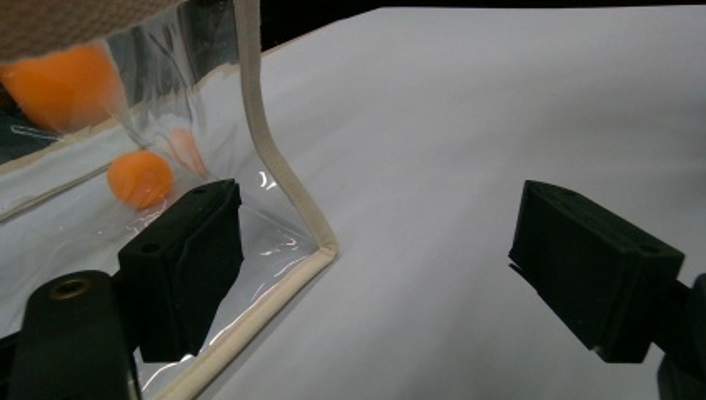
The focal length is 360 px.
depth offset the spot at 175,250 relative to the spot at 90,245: -16.2 cm
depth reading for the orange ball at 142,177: 24.5 cm
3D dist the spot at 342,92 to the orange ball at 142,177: 21.1 cm
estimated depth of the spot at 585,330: 7.9 cm
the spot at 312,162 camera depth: 27.7 cm
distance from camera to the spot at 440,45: 45.5 cm
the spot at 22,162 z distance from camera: 35.0 cm
